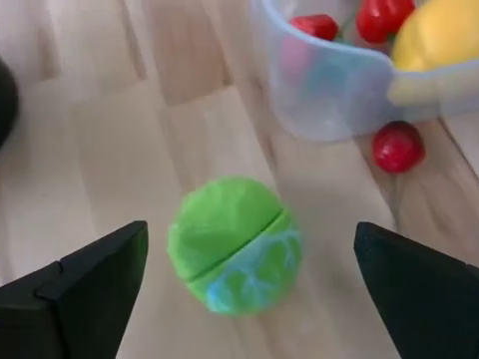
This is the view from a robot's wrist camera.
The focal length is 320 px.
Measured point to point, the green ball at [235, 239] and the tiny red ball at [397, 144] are 79 mm apart.
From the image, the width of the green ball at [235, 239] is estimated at 44 mm.
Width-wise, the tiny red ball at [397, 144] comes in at 20 mm.
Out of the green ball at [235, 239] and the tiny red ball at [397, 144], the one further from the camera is the tiny red ball.
